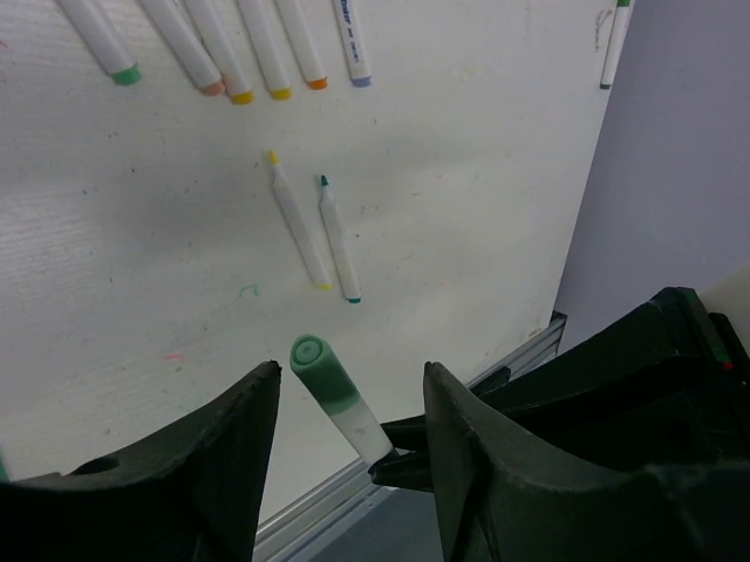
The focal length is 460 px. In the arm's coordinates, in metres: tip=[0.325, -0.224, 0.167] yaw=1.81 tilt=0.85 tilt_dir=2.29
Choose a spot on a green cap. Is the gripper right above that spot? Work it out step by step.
Green cap: at (313, 362)
Spot straight below the gripper: (158, 233)
Error right in the picture ≈ -0.020 m (measured in the arm's xy plane; from this camera angle, the point appears right of the landing spot)
Error up in the picture ≈ 0.012 m (measured in the arm's xy plane; from this camera angle, the point appears below the landing spot)
Picture right, in the arm's axes = (cos(yaw), sin(yaw)) = (cos(1.81), sin(1.81)) = (-0.237, 0.972)
Picture up, in the arm's axes = (-sin(yaw), cos(yaw)) = (-0.972, -0.237)
Move = error right · picture right + error up · picture up = -0.020 · (-0.237, 0.972) + 0.012 · (-0.972, -0.237) = (-0.007, -0.022) m
New position = tip + move = (0.325, -0.224) + (-0.007, -0.022) = (0.318, -0.246) m
Distance to move = √((-0.007)² + (-0.022)²) = 0.023 m
Lined up (within 0.02 m)? 0.023 ≥ 0.02, so no
